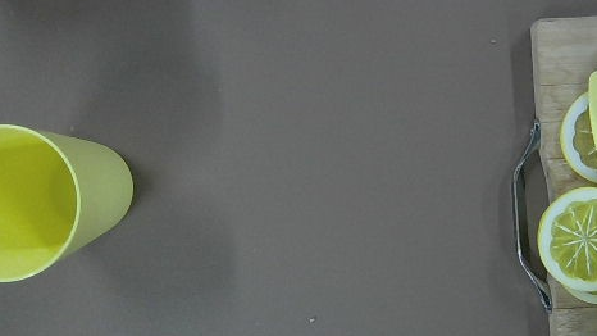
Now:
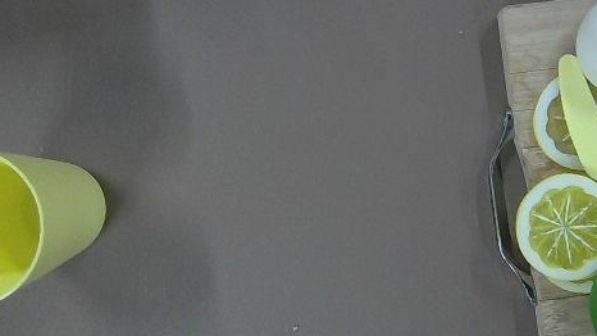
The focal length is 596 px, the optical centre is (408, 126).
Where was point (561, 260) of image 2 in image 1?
[580, 272]
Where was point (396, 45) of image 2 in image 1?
[429, 49]
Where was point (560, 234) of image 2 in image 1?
[581, 245]
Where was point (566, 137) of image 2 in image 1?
[592, 151]
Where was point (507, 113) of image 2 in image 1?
[535, 124]
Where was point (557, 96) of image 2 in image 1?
[586, 111]
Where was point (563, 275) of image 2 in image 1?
[581, 285]
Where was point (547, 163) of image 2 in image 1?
[571, 175]
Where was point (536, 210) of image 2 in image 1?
[558, 221]
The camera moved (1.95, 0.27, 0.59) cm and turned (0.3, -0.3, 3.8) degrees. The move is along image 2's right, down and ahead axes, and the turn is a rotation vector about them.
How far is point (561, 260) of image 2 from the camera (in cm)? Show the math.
Same point in image 1: (580, 272)
Lens distortion: small
Corrected for the turn = (580, 272) rotated by (-0.3, 0.3, -3.8) degrees = (593, 264)
Disparity in x = 593 - 561 = 32 px
Pixels from centre = 593 - 408 = 185 px
Depth = (focal length · move right - pixels from centre · move ahead) / disparity = (596 · 1.95 - 185 · 0.59) / 32 = (1162.2 - 109.15) / 32 = 1053.05 / 32 = 32.9 cm
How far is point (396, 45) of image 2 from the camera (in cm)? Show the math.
Same point in image 1: (429, 49)
Lens distortion: small
Corrected for the turn = (429, 49) rotated by (-0.3, 0.3, -3.8) degrees = (427, 51)
Disparity in x = 427 - 396 = 31 px
Pixels from centre = 427 - 408 = 19 px
Depth = (focal length · move right - pixels from centre · move ahead) / disparity = (596 · 1.95 - 19 · 0.59) / 31 = (1162.2 - 11.21) / 31 = 1150.99 / 31 = 37.1 cm
